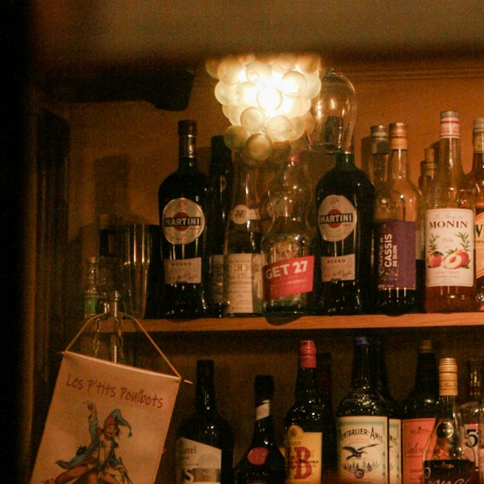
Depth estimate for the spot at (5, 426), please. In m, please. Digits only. 1.52
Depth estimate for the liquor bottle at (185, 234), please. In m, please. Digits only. 2.82
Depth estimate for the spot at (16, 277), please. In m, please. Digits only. 1.51
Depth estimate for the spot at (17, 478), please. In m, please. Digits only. 1.52
